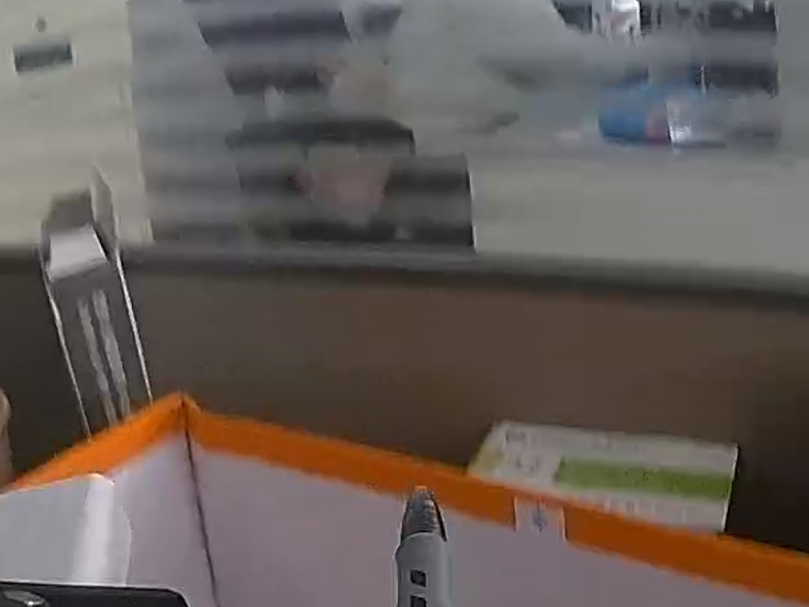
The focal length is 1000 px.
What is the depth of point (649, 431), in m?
0.351
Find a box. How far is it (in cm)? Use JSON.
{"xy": [657, 478], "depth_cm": 33.1}
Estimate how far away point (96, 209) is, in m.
0.342
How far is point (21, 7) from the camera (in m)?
0.383
